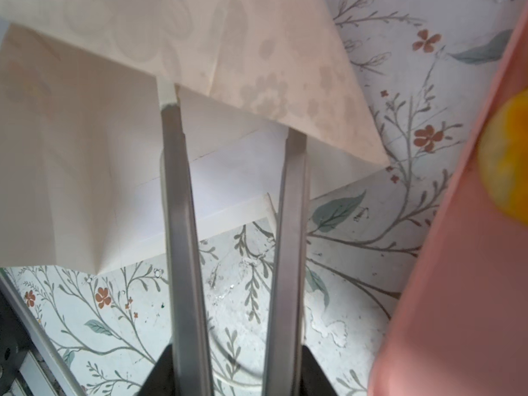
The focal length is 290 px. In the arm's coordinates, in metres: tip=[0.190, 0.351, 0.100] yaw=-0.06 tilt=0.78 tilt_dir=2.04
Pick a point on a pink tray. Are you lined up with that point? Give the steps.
Pink tray: at (514, 366)
Spot straight below the gripper: (235, 362)
Gap right in the picture ≈ 0.094 m
Gap up in the picture ≈ -0.012 m
Picture right, in the arm's axes = (cos(yaw), sin(yaw)) = (cos(-0.06), sin(-0.06)) = (0.998, -0.060)
Picture up, in the arm's axes = (-sin(yaw), cos(yaw)) = (0.060, 0.998)
Move = gap right × picture right + gap up × picture up = 0.094 × (0.998, -0.060) + (-0.012) × (0.060, 0.998) = (0.093, -0.018) m
Target = tip + move = (0.190, 0.351) + (0.093, -0.018) = (0.283, 0.333) m
Distance to move = √(0.093² + (-0.018)²) = 0.095 m
Lined up (within 0.02 m)? 0.095 ≥ 0.02, so no
